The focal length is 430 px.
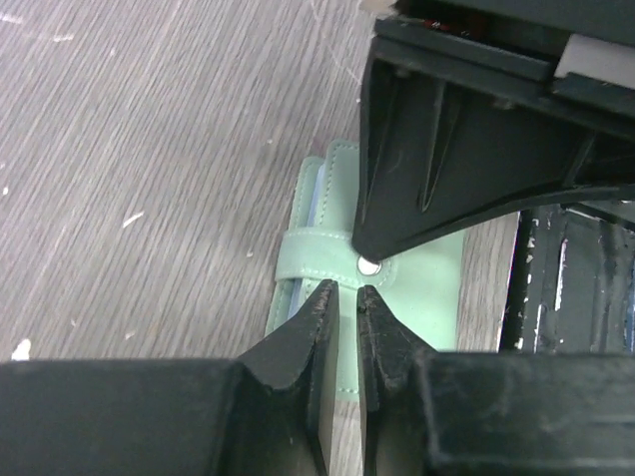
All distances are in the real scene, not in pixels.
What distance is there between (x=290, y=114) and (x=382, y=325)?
145 millimetres

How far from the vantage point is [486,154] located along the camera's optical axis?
117 millimetres

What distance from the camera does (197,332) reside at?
182mm

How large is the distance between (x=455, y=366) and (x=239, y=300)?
0.162m

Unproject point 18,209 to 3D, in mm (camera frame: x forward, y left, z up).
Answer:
(186, 122, 12)

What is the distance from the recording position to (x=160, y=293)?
7.26 inches

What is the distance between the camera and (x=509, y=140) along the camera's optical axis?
111mm

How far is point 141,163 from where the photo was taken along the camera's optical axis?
0.651ft

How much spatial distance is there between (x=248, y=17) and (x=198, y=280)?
0.140 metres

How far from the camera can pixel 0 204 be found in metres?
0.186

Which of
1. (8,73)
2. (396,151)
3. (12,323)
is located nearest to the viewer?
(396,151)

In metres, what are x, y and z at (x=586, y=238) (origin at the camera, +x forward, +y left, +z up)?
(0.220, -0.145, 0.000)

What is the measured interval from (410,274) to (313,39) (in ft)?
0.452

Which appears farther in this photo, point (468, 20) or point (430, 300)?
point (430, 300)

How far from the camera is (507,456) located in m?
0.028

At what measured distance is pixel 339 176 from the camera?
18.4 cm

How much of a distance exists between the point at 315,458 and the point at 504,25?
9.4cm

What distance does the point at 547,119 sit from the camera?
0.101 metres

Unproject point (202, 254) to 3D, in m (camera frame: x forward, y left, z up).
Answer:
(0.191, 0.049, -0.007)

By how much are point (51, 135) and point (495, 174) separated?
18.5cm

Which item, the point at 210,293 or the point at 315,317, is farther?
the point at 210,293

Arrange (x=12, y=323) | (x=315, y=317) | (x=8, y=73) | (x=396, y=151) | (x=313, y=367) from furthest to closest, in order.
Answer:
(x=8, y=73), (x=12, y=323), (x=396, y=151), (x=315, y=317), (x=313, y=367)

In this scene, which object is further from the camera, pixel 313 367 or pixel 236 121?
pixel 236 121
